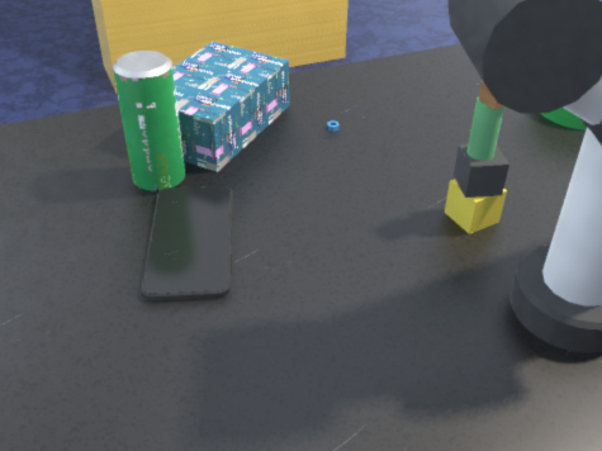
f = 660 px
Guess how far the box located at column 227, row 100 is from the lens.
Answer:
The depth is 703 millimeters.
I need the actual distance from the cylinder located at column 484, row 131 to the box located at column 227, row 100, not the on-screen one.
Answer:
approx 275 millimeters
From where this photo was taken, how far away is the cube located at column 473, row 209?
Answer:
It's 616 millimeters away.
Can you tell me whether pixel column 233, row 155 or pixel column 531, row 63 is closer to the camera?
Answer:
Pixel column 531, row 63.
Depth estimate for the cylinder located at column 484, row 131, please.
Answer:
578 millimeters.
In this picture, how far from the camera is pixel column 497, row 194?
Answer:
Somewhere near 615 millimeters.
